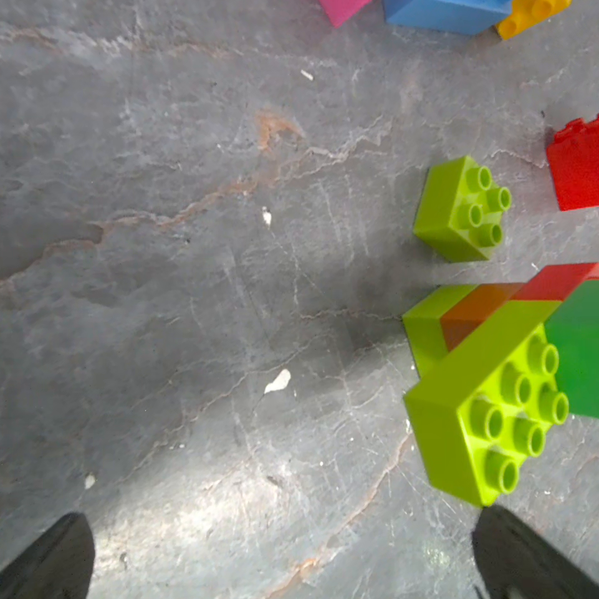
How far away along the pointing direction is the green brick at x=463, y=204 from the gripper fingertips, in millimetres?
Looks like 108 millimetres.
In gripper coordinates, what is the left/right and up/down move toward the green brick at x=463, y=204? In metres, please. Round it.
Move 0.08 metres right and 0.04 metres up.
